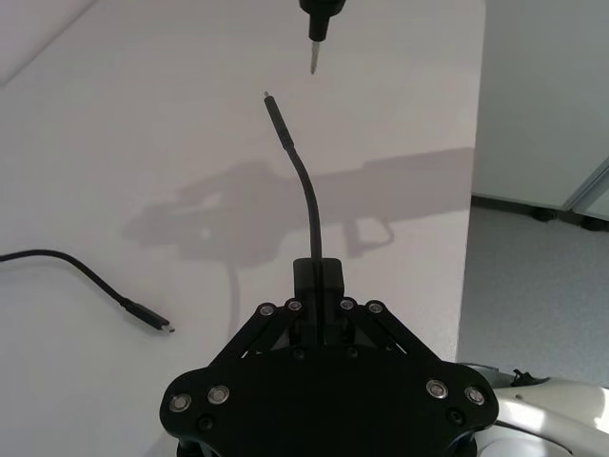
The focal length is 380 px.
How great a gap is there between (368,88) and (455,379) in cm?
35.2

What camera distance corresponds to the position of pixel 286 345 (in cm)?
14.4

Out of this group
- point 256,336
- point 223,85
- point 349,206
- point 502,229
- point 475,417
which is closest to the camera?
point 475,417

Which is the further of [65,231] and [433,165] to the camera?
[433,165]

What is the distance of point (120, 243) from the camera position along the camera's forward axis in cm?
28.5

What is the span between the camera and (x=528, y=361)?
3.750ft

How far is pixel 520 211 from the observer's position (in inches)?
57.90

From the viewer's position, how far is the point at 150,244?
28.7cm

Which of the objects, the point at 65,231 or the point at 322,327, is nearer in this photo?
the point at 322,327

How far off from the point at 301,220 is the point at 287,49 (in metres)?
0.273

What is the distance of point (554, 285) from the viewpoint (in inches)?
50.83

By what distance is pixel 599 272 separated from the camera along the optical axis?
1.319m

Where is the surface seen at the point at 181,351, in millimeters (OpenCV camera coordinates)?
(-78, 78, 239)

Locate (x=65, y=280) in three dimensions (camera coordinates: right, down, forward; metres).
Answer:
(-0.170, 0.036, 0.264)

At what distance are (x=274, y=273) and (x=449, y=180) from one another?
0.170m

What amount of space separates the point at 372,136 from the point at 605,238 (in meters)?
1.513

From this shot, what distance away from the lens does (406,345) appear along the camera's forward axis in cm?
13.7

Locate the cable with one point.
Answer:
(306,194)
